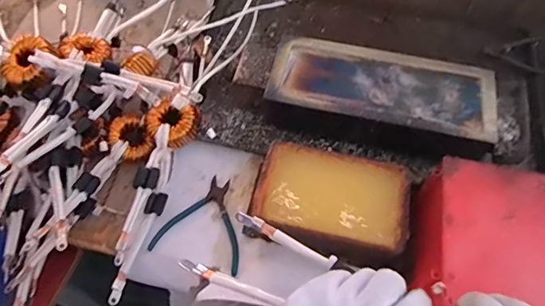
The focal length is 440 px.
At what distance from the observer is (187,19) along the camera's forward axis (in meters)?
0.822

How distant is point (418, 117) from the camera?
25.52 inches

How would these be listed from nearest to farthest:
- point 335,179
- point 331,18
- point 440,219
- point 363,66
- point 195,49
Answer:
point 440,219
point 335,179
point 363,66
point 195,49
point 331,18

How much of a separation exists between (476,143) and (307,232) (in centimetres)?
29.2

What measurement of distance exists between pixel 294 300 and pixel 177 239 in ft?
1.032

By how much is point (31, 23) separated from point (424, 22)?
0.798 m

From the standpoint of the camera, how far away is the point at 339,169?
634 mm

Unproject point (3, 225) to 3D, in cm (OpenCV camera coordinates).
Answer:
(-36.7, 10.0, 60.4)

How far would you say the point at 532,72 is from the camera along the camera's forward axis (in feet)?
2.547

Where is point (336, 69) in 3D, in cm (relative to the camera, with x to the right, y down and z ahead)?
(10.1, -13.1, 69.8)

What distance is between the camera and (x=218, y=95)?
30.22 inches

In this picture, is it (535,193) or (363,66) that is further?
(363,66)

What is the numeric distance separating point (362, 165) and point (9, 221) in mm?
503

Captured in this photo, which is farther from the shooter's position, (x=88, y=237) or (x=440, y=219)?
(x=88, y=237)

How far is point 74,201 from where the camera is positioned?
624mm

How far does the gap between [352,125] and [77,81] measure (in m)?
0.434

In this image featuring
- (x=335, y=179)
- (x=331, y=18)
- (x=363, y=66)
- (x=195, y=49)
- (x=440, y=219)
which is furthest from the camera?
(x=331, y=18)

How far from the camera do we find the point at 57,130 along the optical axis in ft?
2.132

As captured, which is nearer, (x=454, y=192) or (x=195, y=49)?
(x=454, y=192)

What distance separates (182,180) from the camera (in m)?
0.677

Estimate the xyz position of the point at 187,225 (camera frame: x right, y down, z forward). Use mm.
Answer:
(-124, 106, 646)

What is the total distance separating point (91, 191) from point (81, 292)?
0.543 m

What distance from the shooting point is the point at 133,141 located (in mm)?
697
